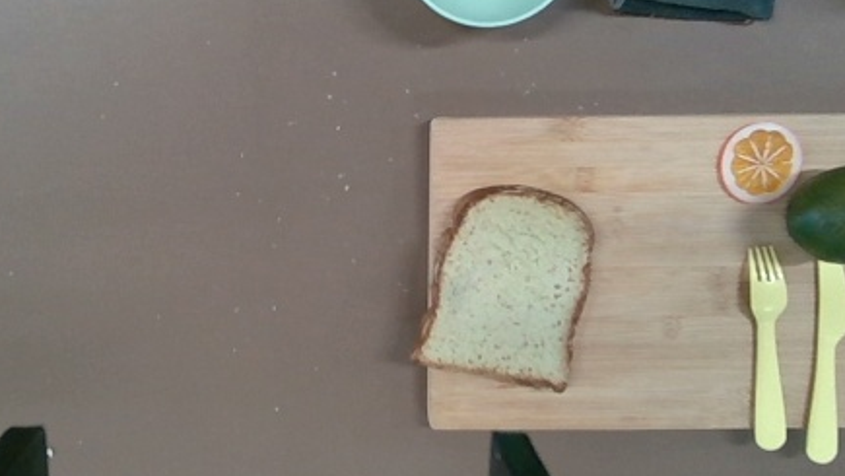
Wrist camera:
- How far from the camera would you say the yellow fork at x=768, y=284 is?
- 535 millimeters
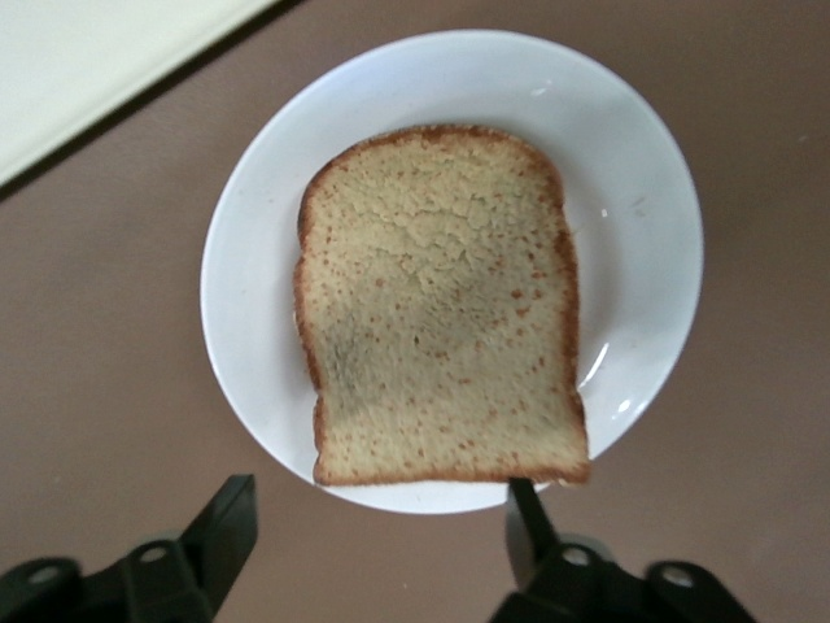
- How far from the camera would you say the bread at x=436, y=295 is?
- 194 millimeters
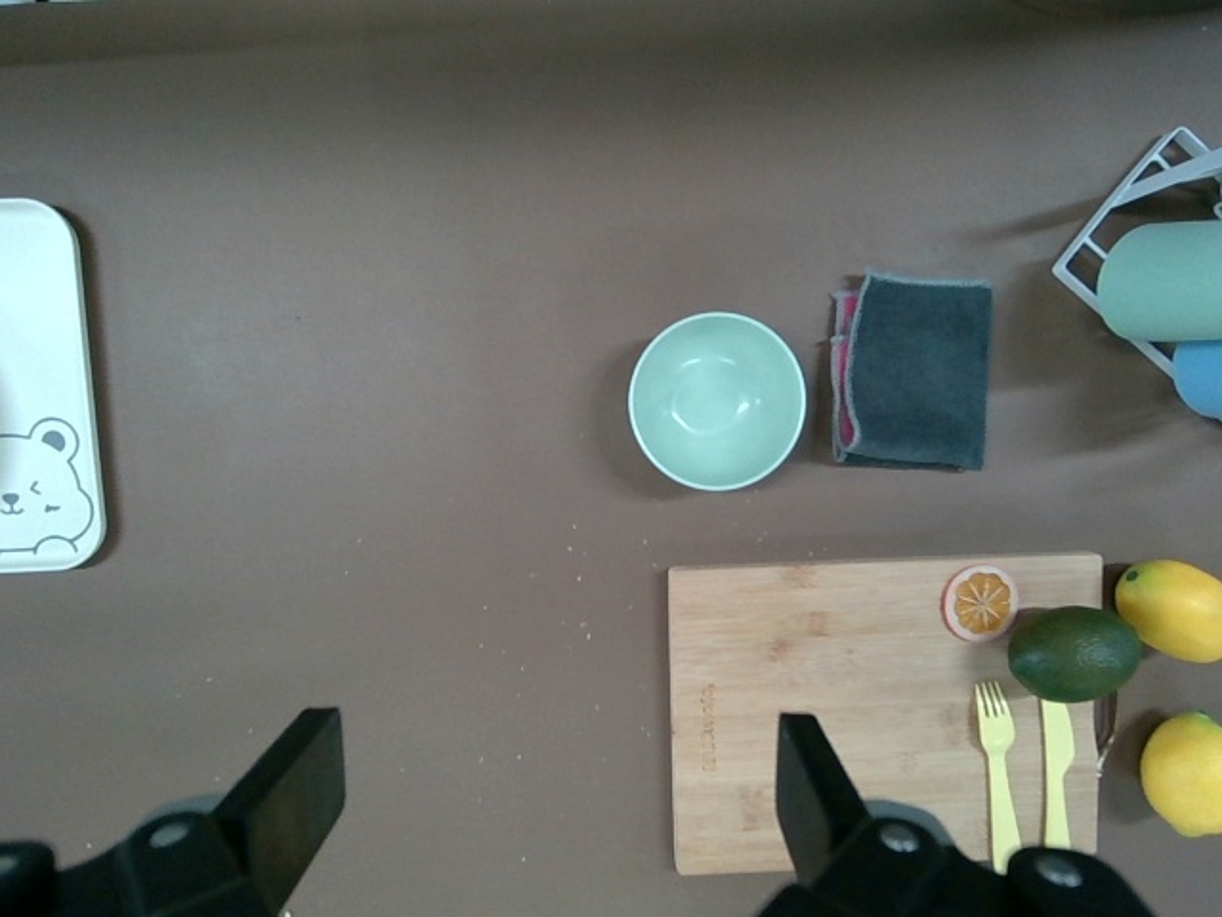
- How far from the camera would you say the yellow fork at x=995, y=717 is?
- 548 millimeters
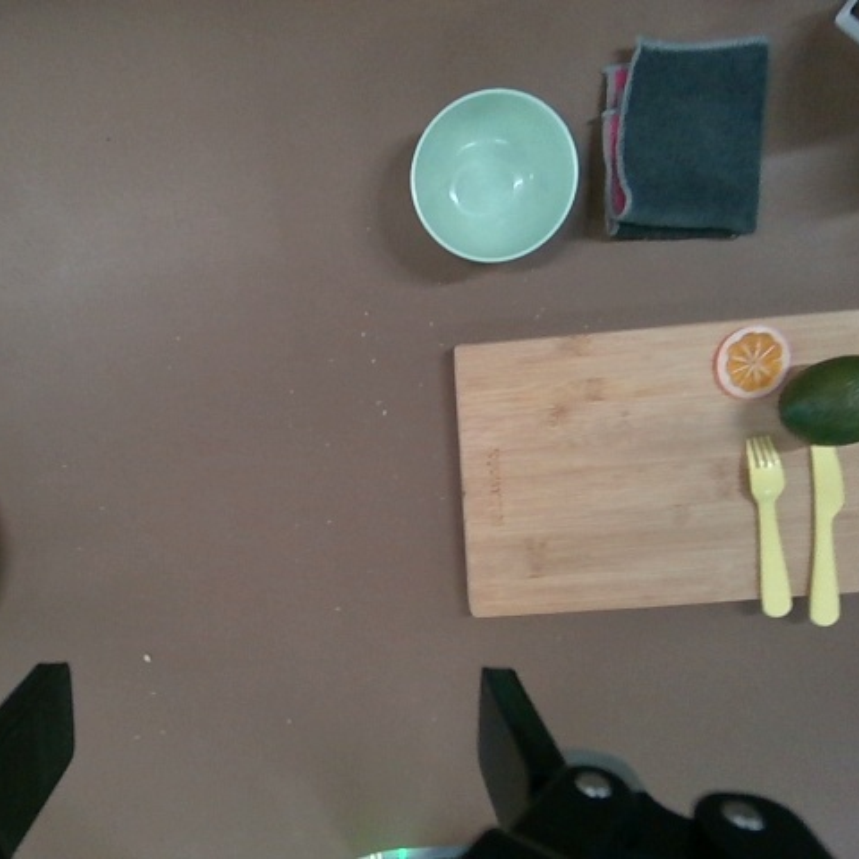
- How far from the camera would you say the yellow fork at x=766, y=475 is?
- 553 millimeters
